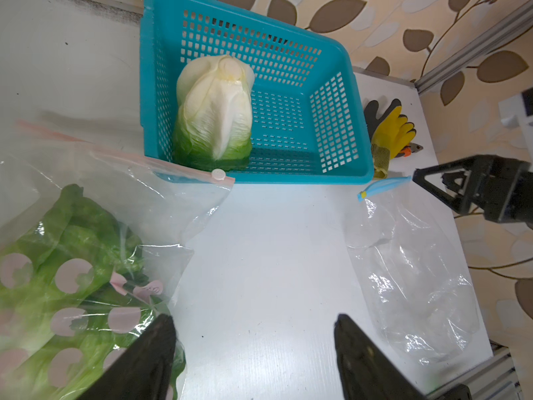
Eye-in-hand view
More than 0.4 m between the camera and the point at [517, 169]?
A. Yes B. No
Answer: B
